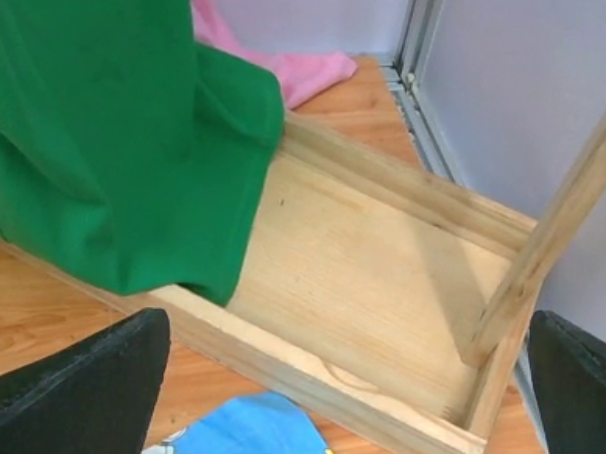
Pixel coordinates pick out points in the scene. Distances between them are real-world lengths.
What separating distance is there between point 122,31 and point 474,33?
373mm

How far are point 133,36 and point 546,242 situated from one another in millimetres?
315

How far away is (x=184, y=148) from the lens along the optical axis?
531 millimetres

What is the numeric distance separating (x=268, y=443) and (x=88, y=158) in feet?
0.738

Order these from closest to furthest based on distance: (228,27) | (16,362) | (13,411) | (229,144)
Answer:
(13,411) < (16,362) < (229,144) < (228,27)

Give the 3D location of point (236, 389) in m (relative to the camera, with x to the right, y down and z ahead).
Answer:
(-0.049, 0.122, 0.461)

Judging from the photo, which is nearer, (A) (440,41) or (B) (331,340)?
(B) (331,340)

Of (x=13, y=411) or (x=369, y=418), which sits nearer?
(x=13, y=411)

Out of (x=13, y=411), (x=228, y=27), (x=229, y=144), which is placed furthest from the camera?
(x=228, y=27)

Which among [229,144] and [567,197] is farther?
[229,144]

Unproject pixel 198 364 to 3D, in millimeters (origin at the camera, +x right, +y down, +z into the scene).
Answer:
(-79, 105, 472)

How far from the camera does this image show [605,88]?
0.442 meters

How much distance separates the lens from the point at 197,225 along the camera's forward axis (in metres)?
0.509

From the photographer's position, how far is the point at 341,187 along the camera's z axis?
598 millimetres

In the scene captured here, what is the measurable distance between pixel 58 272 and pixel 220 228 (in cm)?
13.0

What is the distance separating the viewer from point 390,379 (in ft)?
1.549

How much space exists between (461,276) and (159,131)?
0.942 ft

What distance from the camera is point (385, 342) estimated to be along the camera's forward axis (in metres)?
0.492

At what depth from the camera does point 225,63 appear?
588 millimetres

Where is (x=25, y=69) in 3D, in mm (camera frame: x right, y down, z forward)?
(-140, -80, 327)

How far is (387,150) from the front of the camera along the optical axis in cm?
65.3

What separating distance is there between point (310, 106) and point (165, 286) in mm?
312

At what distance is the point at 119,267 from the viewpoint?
429 millimetres
